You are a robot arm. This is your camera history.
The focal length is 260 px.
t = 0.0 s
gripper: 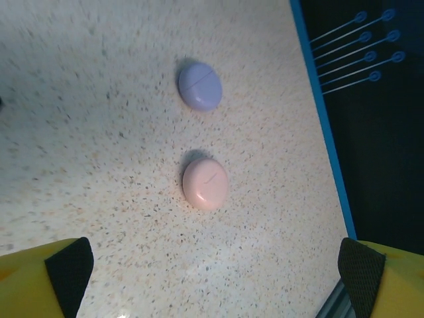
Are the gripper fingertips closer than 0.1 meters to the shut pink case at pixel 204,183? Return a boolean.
False
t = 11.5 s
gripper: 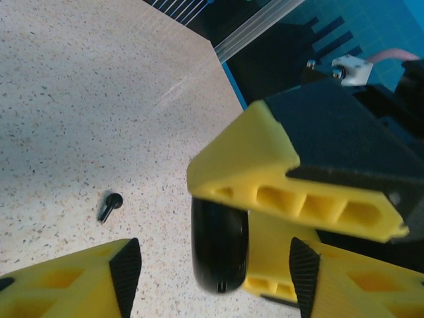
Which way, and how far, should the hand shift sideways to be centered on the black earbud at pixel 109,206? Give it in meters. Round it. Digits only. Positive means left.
+0.10
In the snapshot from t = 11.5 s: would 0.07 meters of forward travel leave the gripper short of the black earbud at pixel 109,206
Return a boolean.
True
